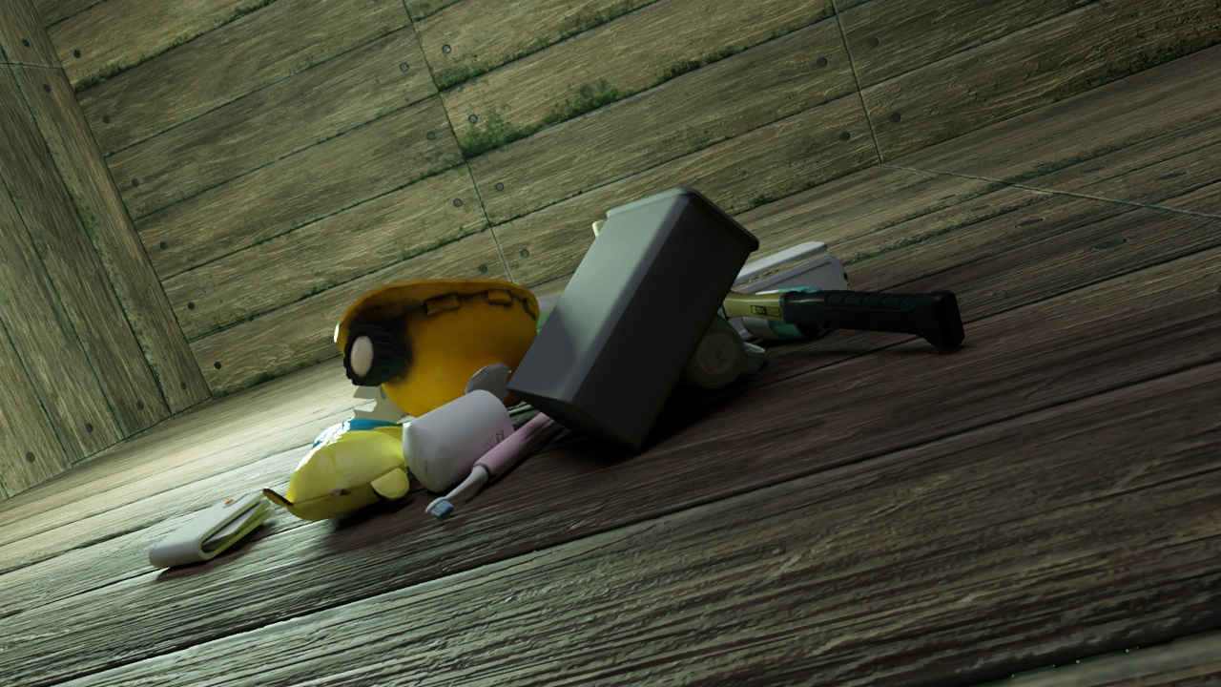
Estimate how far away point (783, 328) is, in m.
0.928
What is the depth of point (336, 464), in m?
0.905
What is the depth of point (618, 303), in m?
0.788
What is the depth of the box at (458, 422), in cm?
91.0
